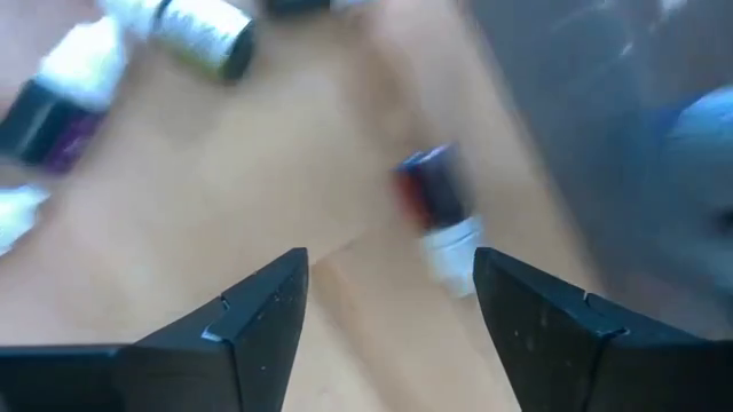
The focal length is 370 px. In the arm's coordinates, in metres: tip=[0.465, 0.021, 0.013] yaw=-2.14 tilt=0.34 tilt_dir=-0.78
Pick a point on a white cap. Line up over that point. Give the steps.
White cap: at (455, 252)
Where the gripper would land: (390, 254)
Offset right in the image ≈ 0.019 m
Offset up in the image ≈ 0.003 m
Image right, in the arm's axes = (cos(yaw), sin(yaw)) = (cos(-2.14), sin(-2.14)) = (-0.539, -0.842)
Image up, in the arm's axes = (-sin(yaw), cos(yaw)) = (0.842, -0.539)
Move = offset right × image right + offset up × image up = 0.019 × (-0.539, -0.842) + 0.003 × (0.842, -0.539) = (-0.008, -0.018) m
Target = tip + move = (0.465, 0.021) + (-0.008, -0.018) = (0.457, 0.003) m
Length of the move = √((-0.008)² + (-0.018)²) = 0.01970 m
Lined up before moving (within 0.02 m)? 0.01970 < 0.02, so yes
